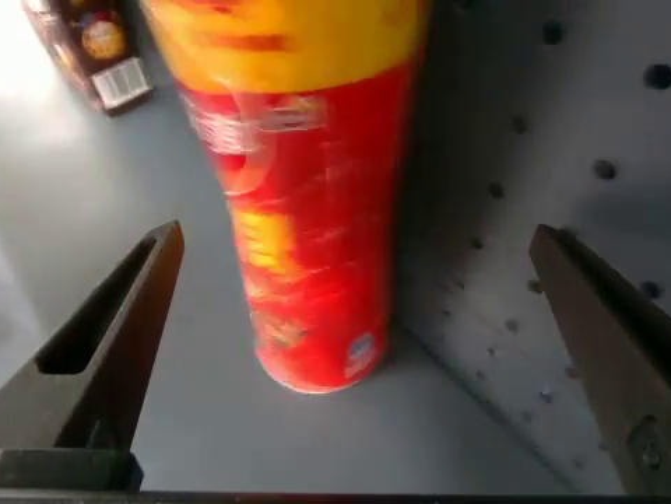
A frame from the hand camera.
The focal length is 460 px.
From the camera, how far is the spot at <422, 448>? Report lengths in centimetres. approximately 23 cm
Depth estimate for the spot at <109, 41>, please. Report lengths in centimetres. approximately 34 cm
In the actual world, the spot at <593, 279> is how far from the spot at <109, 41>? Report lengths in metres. approximately 0.36 m
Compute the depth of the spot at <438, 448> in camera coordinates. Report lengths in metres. approximately 0.23 m
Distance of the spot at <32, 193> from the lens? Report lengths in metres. approximately 0.35 m
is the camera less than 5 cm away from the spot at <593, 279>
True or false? false
